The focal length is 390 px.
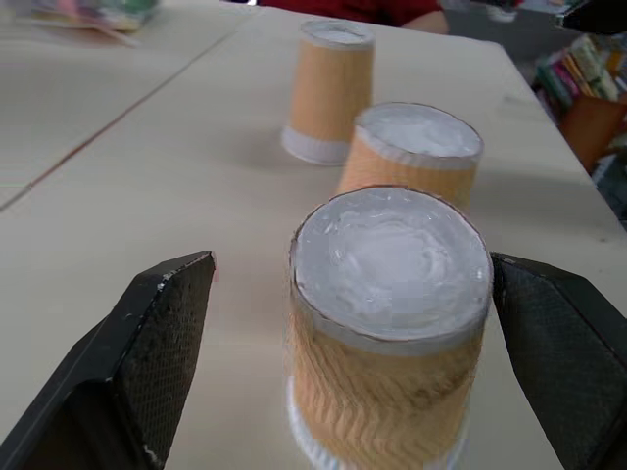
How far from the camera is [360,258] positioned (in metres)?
0.097

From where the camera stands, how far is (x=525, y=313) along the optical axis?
3.21 inches

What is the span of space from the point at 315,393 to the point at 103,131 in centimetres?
27.3

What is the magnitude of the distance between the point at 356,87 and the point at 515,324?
0.726 ft

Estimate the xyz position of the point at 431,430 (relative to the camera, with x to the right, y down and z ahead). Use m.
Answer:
(0.033, 0.055, 0.108)

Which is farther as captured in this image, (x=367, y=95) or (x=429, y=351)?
(x=367, y=95)

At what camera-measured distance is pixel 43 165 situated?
25.1 cm

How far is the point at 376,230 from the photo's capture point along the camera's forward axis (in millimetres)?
101

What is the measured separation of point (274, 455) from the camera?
134 mm

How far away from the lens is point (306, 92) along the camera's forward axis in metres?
0.269

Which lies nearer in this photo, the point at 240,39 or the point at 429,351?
the point at 429,351

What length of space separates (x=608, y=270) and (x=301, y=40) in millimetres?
245

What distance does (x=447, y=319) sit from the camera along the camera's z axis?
8.2cm

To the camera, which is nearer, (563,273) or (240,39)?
(563,273)

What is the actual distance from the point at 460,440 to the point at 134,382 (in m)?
0.089

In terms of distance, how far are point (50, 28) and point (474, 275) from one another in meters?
0.543

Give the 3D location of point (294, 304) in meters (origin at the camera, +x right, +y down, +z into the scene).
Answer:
(-0.005, 0.017, 0.098)

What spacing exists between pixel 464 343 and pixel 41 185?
258 millimetres

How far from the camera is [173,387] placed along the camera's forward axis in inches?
2.88

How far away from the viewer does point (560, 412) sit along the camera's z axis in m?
0.069

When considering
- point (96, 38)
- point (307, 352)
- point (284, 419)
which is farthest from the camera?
point (96, 38)

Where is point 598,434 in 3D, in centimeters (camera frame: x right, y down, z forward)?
(4.5, 3.2, 6.1)

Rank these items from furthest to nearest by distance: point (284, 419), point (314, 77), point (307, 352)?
1. point (314, 77)
2. point (284, 419)
3. point (307, 352)
